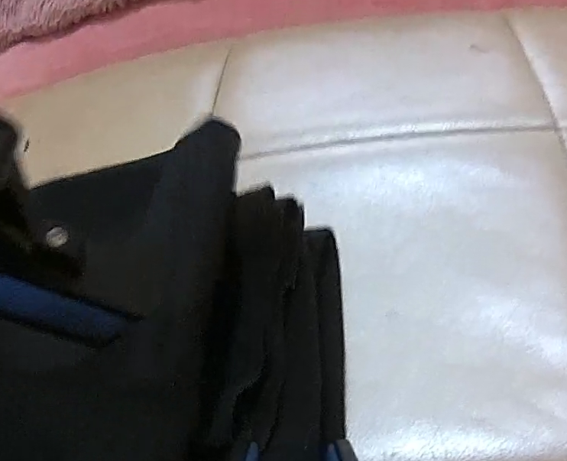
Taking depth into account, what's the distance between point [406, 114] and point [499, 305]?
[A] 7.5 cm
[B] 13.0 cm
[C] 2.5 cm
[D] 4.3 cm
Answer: [B] 13.0 cm
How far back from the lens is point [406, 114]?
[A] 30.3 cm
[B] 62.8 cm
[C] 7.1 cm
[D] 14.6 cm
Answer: [A] 30.3 cm
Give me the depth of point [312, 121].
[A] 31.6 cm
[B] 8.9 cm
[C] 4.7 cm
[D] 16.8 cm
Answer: [A] 31.6 cm
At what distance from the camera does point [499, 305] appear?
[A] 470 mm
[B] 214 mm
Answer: [B] 214 mm
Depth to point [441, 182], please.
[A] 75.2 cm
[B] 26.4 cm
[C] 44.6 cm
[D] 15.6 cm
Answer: [B] 26.4 cm
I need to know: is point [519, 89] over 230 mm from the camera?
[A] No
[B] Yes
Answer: [B] Yes
